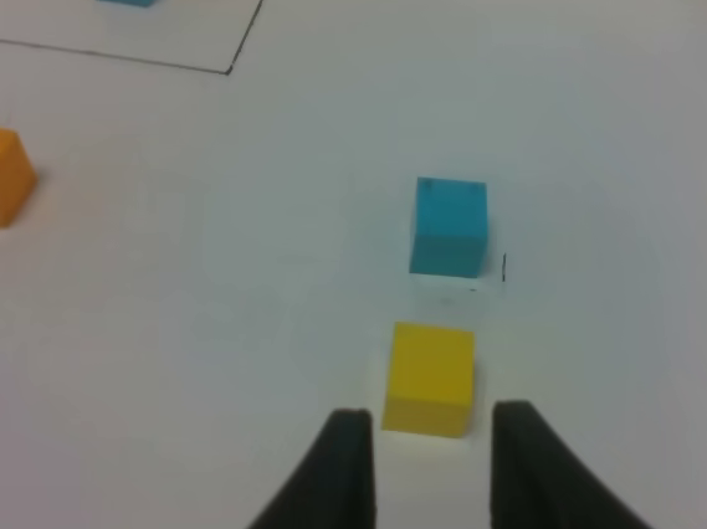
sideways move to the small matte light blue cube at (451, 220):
0.028 metres to the right.
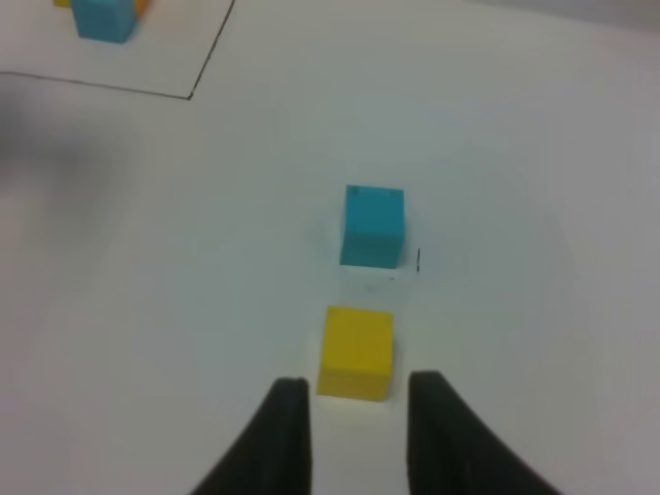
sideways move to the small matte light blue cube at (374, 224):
0.028 metres to the right.
